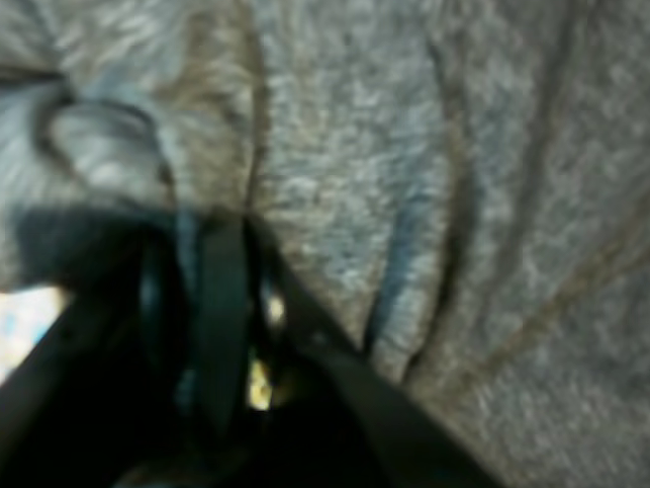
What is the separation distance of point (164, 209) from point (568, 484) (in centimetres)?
12.5

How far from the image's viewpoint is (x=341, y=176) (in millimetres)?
132

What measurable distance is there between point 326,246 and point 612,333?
0.268 ft

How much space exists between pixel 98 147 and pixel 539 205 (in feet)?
0.352

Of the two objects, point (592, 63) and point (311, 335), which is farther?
point (592, 63)

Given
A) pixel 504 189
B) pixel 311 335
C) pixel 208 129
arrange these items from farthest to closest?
pixel 504 189, pixel 208 129, pixel 311 335

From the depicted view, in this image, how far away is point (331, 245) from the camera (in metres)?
0.131

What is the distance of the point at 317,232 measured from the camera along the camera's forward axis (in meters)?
0.130

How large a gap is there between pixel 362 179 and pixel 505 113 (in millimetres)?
40

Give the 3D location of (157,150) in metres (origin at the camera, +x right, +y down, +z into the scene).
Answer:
(-0.034, -0.019, 0.107)

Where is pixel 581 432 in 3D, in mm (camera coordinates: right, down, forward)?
(65, 49, 155)

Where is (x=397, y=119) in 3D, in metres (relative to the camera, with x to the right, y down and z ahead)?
(0.016, -0.029, 0.137)

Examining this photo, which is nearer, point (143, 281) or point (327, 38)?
point (143, 281)

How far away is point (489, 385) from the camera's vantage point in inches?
5.81

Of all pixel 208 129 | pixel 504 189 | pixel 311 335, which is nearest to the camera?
pixel 311 335

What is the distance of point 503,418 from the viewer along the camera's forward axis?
0.149 meters

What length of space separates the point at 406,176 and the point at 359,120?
17 millimetres

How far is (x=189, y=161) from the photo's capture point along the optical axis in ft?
0.358

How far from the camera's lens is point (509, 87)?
0.148m

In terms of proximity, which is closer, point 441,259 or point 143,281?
point 143,281

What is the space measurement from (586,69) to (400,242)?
6.5 cm

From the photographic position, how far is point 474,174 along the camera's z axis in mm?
144

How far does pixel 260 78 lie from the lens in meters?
0.123
